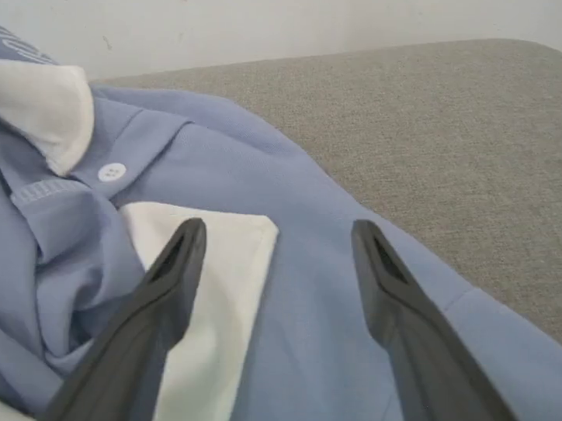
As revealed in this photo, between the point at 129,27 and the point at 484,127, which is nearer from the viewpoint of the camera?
the point at 484,127

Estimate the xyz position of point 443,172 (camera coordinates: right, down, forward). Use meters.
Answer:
(0.110, -0.026, 0.260)

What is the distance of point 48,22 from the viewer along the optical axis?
503mm

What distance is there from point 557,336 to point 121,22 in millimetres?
574

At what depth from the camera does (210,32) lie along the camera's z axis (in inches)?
20.58

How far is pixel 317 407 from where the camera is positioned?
0.15 metres

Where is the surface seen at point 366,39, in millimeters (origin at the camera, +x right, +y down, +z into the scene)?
(123, -247, 536)

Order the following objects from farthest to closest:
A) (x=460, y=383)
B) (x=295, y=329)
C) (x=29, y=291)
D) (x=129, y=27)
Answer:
(x=129, y=27)
(x=295, y=329)
(x=29, y=291)
(x=460, y=383)

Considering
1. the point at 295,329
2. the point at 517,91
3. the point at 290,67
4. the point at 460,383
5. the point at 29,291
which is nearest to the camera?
the point at 460,383

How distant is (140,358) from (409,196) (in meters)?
0.21

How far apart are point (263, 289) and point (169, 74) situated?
320mm

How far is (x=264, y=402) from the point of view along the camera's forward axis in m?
0.15

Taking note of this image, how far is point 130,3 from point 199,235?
51.2 cm

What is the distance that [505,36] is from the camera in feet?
1.76

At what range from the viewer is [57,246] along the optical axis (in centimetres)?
14.8

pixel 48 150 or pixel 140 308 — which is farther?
pixel 48 150

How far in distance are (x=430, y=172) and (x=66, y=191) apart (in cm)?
21.7

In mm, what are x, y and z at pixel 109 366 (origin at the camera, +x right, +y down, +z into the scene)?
(-30, 27, 68)

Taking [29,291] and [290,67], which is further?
[290,67]

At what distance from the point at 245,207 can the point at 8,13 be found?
1.759ft

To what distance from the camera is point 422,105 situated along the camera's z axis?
0.32 meters

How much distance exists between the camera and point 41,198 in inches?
6.00

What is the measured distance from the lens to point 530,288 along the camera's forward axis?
0.20 meters
